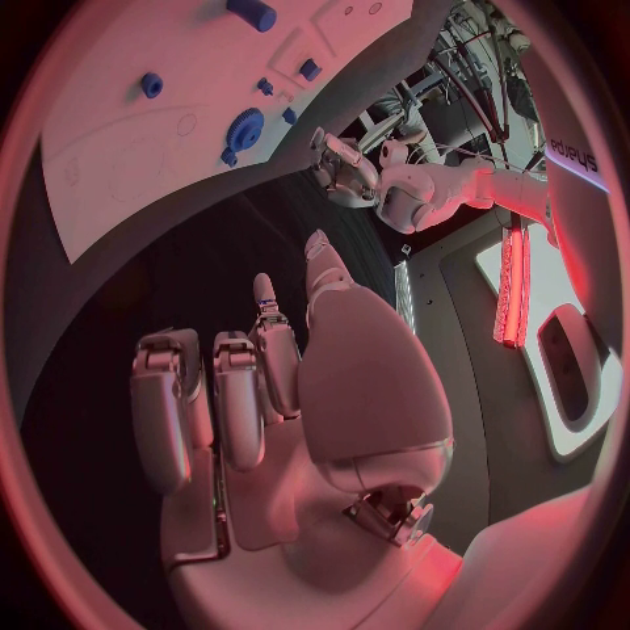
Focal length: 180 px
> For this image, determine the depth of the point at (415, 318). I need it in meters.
Roughly 1.916 meters.
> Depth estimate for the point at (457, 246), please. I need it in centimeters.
It's 201.6 centimeters away.
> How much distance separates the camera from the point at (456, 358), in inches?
About 50.4 inches from the camera.
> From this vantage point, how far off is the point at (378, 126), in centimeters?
Maybe 109.8 centimeters.
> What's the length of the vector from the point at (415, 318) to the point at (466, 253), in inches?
44.2 inches
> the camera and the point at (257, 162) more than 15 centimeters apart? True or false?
true
